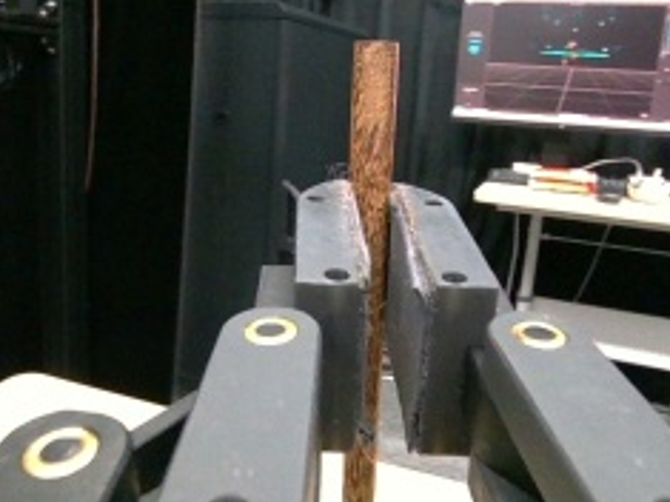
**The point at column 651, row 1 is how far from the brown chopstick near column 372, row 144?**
1.79m

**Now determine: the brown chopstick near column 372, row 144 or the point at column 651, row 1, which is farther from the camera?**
The point at column 651, row 1

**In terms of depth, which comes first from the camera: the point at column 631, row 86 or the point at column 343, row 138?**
The point at column 631, row 86

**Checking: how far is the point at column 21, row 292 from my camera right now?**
1.44m

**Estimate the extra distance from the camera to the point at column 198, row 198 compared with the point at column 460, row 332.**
1.54m

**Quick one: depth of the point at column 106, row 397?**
0.66m

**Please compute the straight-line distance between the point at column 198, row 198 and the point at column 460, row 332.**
1.59m

